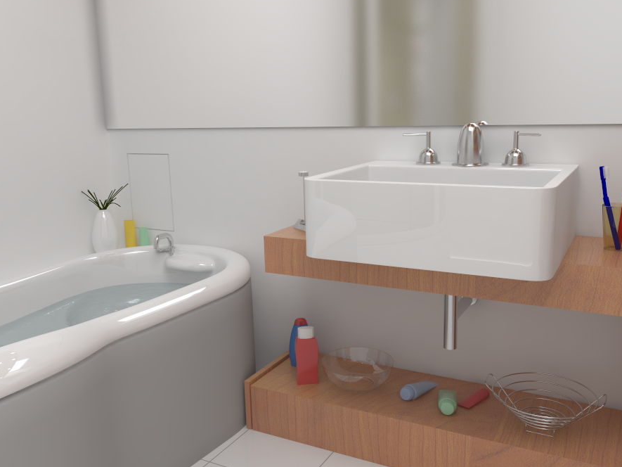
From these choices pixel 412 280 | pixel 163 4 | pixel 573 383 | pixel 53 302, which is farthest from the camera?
pixel 163 4

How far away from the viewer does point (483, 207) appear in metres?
1.48

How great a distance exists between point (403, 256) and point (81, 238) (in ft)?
5.33

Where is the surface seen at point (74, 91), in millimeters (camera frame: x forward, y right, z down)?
(2577, -985, -594)

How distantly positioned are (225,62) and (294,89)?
32 centimetres

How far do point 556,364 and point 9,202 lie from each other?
6.67ft

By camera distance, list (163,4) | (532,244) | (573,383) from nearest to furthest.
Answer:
(532,244) < (573,383) < (163,4)

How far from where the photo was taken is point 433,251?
5.12ft

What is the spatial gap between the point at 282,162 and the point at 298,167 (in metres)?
0.07

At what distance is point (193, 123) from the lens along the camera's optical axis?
2.51 m

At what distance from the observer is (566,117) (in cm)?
185

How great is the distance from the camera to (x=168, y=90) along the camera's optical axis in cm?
254

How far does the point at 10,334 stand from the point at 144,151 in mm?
995

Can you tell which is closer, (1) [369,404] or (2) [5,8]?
(1) [369,404]

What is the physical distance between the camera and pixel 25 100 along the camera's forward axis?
2.38 m

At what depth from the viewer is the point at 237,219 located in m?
2.51

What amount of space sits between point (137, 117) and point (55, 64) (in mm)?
379

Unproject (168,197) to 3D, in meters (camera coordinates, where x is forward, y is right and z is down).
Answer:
(2.66, -0.61, -0.16)

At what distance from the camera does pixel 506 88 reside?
1917mm

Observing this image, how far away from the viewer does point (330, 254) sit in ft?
5.58

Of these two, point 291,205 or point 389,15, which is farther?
point 291,205

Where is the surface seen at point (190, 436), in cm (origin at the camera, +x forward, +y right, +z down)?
(198, -38, 64)

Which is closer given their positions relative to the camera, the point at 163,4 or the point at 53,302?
the point at 53,302
